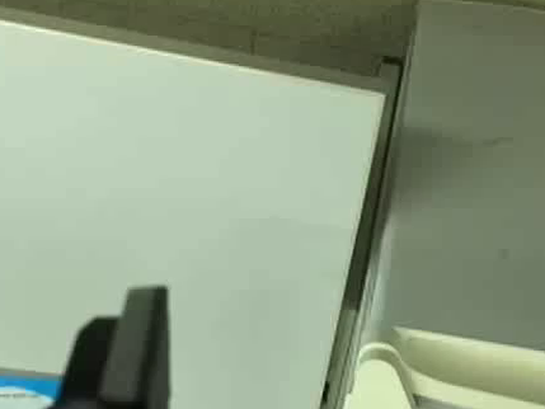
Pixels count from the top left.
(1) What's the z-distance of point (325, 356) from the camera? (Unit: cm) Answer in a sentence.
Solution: The camera sees point (325, 356) at a depth of 77.7 centimeters.
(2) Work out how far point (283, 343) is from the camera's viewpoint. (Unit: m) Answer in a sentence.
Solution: Point (283, 343) appears at a camera distance of 0.778 meters.
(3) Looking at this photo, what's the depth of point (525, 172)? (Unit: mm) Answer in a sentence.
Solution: The distance between the lens and point (525, 172) is 842 millimeters.
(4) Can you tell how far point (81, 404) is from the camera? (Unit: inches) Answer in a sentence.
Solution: The distance between the lens and point (81, 404) is 4.6 inches.
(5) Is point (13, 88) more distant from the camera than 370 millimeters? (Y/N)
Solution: Y
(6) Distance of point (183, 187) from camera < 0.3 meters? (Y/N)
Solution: N
